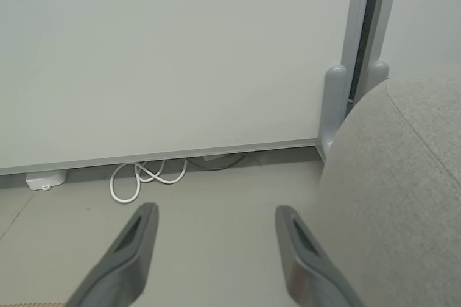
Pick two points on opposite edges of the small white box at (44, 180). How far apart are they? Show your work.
Real size ≈ 9.8 cm
Endpoints: (26, 182), (65, 178)
Size in pixels = √((65 − 26)² + (182 − 178)²) = 39 px
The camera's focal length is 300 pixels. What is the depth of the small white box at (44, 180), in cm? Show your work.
Depth = focal length × real size / size in pixels = 300 × 9.8 / 39 = 75.4 cm
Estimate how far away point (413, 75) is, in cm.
29.6
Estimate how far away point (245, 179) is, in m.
0.725
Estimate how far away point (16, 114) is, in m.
0.633
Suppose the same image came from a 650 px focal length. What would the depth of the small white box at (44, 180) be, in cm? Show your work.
Depth = focal length × real size / size in pixels = 650 × 9.8 / 39 = 163.3 cm
